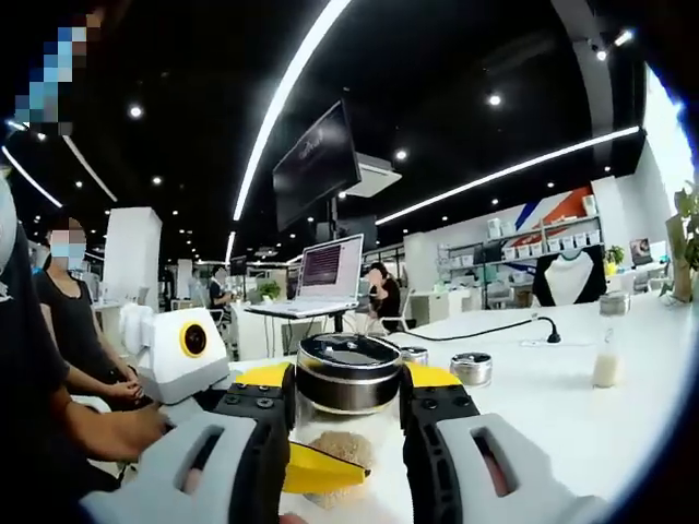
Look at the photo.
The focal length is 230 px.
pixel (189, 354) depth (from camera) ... 0.4ft.
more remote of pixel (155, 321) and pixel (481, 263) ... Pixel (481, 263).
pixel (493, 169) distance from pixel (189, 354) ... 15.3ft.
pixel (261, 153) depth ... 7.7ft.
